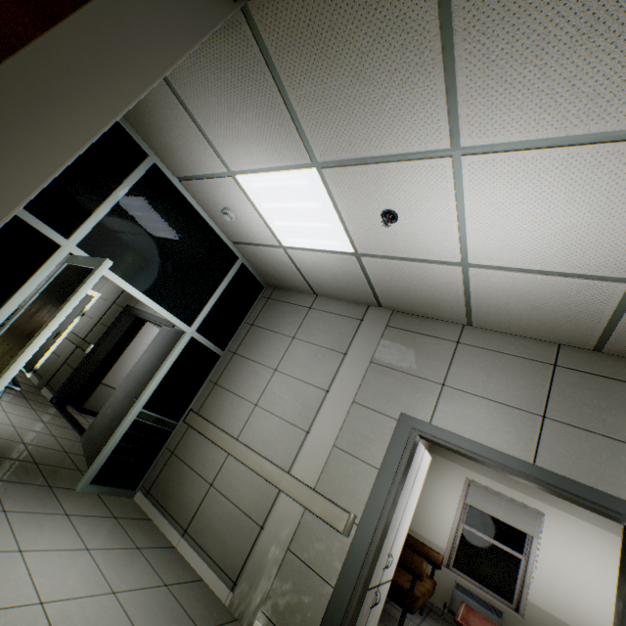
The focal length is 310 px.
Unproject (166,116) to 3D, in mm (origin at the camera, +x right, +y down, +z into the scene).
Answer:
(-1259, -1689, 2695)

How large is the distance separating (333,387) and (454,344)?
137 cm

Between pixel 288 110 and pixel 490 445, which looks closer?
pixel 288 110

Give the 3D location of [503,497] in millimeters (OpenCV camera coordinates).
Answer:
(3796, 3679, 6246)

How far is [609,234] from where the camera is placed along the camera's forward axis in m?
1.79

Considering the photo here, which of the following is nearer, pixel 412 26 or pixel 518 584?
pixel 412 26

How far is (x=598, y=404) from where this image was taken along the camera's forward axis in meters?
2.51

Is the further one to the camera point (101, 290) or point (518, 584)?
point (101, 290)

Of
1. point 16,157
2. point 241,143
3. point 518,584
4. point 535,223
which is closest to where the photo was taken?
point 16,157

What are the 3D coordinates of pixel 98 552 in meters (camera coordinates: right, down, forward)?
(-1.78, 1.98, 2.59)

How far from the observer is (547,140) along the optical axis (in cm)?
155

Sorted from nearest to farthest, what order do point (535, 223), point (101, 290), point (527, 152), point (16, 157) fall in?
1. point (16, 157)
2. point (527, 152)
3. point (535, 223)
4. point (101, 290)

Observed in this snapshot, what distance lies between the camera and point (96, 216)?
9.75 ft

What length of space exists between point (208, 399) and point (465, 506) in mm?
5865

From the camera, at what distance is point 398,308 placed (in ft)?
12.0

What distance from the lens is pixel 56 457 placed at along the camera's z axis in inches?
150

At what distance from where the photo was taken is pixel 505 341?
306cm

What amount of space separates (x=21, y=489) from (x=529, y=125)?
15.3ft

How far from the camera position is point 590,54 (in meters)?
1.23

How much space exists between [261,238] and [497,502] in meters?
6.82

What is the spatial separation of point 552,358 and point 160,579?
3.93 metres

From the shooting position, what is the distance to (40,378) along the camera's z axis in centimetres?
641

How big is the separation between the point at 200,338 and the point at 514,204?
145 inches
